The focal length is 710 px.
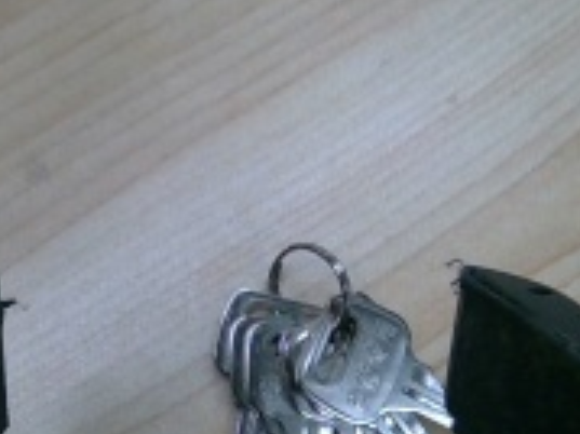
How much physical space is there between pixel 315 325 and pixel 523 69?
0.082 metres

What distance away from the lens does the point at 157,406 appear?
14.4cm

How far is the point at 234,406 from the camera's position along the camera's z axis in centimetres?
14.6

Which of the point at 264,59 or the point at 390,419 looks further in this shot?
the point at 264,59

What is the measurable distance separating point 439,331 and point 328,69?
0.066 metres

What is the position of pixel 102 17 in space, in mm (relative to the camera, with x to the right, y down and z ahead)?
(-46, -49, 171)

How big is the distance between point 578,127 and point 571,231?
1.01 inches

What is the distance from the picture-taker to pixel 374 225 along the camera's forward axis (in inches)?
6.48

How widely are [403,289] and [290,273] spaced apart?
2.5 centimetres

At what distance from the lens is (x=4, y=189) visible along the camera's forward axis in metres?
0.154

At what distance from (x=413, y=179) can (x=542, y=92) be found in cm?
3.9

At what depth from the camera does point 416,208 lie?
16.7 cm

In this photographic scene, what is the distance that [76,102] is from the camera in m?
0.163

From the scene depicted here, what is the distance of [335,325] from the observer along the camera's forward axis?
0.492 ft

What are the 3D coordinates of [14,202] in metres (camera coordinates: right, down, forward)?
(-0.063, -0.004, 0.153)

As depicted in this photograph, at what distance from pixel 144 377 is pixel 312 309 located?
0.039m

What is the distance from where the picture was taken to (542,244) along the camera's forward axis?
0.169 meters

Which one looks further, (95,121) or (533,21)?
(533,21)

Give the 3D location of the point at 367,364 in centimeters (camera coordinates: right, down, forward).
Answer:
(1.5, 3.1, 14.9)

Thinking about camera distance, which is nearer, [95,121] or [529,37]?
[95,121]

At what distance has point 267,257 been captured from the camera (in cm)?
15.8
